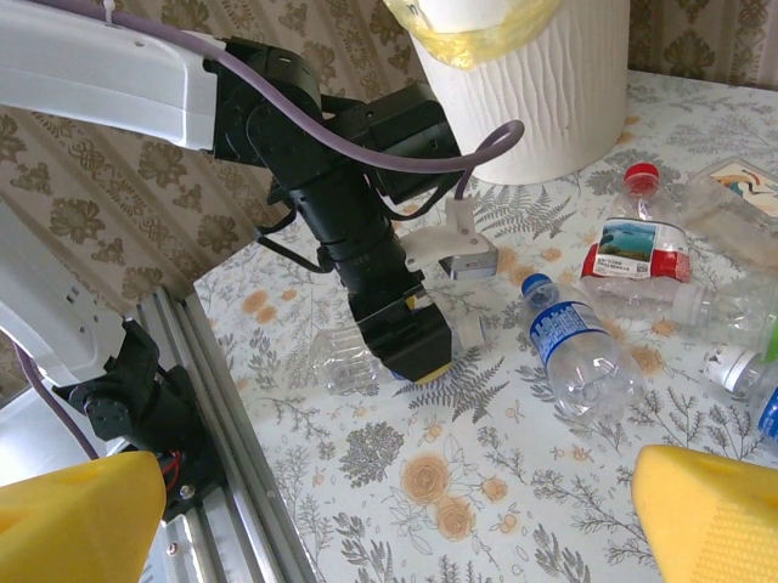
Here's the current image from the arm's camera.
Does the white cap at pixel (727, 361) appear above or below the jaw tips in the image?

above

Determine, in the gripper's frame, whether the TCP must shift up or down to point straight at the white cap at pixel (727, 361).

down

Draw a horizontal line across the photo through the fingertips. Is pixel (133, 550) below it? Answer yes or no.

yes

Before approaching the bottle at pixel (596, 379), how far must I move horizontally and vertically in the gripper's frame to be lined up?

right by 142 millimeters, down by 123 millimeters

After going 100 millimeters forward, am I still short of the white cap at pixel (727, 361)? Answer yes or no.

yes

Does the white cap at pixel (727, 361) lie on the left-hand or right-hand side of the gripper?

right

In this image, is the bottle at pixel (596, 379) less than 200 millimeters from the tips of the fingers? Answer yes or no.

no

